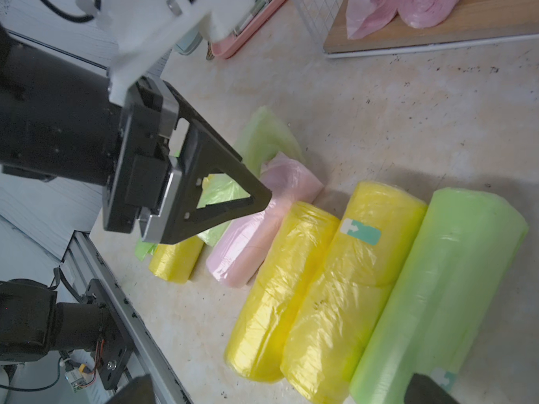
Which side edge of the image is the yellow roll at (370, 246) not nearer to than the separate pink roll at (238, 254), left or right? left
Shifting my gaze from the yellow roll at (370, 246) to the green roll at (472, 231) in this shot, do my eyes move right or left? right
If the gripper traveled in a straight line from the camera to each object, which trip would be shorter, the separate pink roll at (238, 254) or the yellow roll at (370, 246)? the yellow roll
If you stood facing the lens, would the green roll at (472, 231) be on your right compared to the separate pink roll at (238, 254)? no
